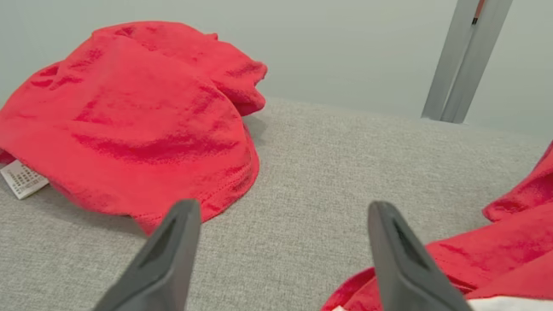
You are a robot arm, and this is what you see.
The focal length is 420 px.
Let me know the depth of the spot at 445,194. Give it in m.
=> That's 0.304 m.
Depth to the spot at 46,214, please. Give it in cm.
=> Its depth is about 25.5 cm.
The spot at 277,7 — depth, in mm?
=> Maybe 688 mm.
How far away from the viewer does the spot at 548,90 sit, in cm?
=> Depth: 69.3 cm.
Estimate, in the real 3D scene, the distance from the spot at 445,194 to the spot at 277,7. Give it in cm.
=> I get 48.2 cm.
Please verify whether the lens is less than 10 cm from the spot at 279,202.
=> Nope
